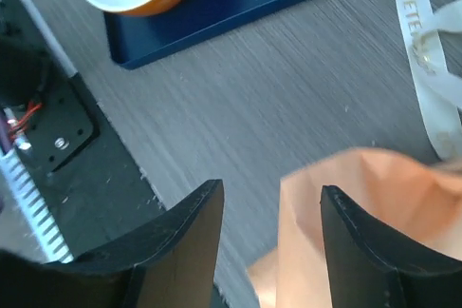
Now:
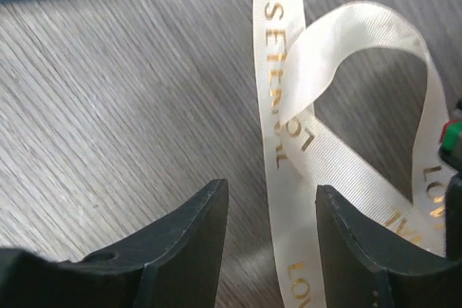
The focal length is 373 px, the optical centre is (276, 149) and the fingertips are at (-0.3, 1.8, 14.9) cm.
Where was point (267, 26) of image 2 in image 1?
out of view
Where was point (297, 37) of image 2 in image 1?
[423, 3]
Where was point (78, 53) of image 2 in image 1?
[304, 28]
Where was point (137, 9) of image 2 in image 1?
[328, 2]
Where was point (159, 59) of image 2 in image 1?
[341, 23]
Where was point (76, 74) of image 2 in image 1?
[304, 37]
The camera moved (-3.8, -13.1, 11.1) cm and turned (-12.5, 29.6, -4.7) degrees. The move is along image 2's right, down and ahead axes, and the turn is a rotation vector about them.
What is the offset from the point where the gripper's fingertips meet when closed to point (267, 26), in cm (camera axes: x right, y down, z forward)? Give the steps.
In image 1: out of view, so can't triangulate
Estimated depth ≈ 16.1 cm
Right of the camera = (x - centre x) * depth / focal length = (267 - 276) * 16.1 / 373 = -0.4 cm
Down from the camera = (y - centre y) * depth / focal length = (26 - 149) * 16.1 / 373 = -5.3 cm
Offset = (right, down, depth) - fingertips = (-0.4, -5.3, 16.1) - (-0.3, 1.8, 14.9) = (-0.1, -7.1, 1.2) cm
Would the fingertips close on that exact spot? no
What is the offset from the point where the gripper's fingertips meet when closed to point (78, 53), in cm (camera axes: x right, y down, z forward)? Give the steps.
In image 1: (304, 28)
Lens distortion: small
Corrected for the turn = (304, 28) rotated by (12.5, -29.6, 4.7) degrees = (107, -96)
Shift in y = -96 - 53 = -149 px
Pixels from centre = -96 - 149 = -245 px
Depth = (focal length * move down - pixels from centre * move ahead) / shift = (373 * (-13.1) - (-245) * 11.1) / (-149) = (-4886.3 - (-2719.5)) / (-149) = -2166.8 / (-149) = 14.5 cm
Right of the camera ≈ -7.8 cm
Down from the camera ≈ -3.8 cm
Offset = (right, down, depth) - fingertips = (-7.8, -3.8, 14.5) - (-0.3, 1.8, 14.9) = (-7.5, -5.6, -0.4) cm
Would the fingertips close on that exact spot? no
